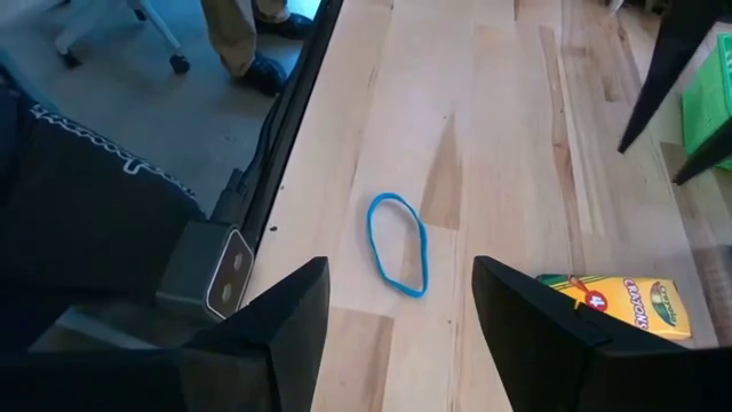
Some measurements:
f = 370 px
Is the yellow packet at (638, 299) within 10 inches of the gripper's fingertips in a straight line? Write 1 for yes and 0 for no.

1

Tell me: left or right, which way does the green basket at (707, 95) have to move in this photo to be in line with the gripper?

left

To be placed on the yellow packet at (638, 299), does the green basket at (707, 95) have to go down or up in the frame?

down

